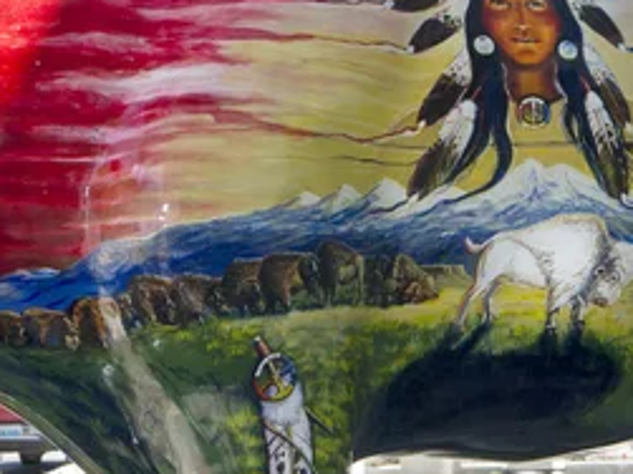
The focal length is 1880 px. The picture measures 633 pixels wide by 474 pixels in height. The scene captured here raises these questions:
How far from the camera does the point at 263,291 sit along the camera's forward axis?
9.00ft

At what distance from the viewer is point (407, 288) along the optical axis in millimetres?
2815

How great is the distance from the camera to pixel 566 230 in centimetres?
290

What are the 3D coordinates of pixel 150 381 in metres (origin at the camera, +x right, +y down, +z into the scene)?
(-0.25, 0.21, 2.78)

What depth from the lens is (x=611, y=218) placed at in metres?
2.93

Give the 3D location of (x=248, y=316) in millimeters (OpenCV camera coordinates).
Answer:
(-99, 116, 2743)

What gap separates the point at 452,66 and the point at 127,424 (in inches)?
29.0

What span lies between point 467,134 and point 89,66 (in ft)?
1.89

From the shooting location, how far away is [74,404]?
2906 millimetres

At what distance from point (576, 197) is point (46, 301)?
0.82 metres

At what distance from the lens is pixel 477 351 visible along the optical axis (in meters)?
2.87

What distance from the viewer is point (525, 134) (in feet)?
9.45

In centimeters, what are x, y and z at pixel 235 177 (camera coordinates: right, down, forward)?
(-12, -9, 273)

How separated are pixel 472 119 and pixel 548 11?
0.23 meters

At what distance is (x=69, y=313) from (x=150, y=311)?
142mm

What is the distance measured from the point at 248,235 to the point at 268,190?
0.07m

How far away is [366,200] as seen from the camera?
2.79 meters

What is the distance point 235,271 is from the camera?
107 inches
